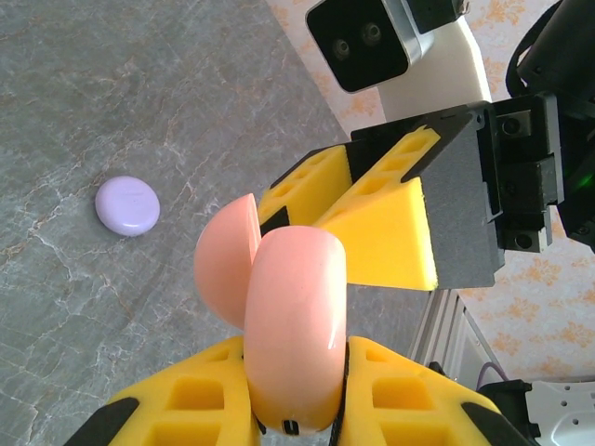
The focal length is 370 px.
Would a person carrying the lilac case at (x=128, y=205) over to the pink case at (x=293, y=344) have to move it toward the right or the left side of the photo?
right
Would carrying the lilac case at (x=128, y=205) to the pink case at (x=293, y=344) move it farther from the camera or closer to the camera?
closer
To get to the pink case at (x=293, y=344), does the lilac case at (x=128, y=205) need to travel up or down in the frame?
down
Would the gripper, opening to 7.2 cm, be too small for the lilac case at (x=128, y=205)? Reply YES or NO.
NO
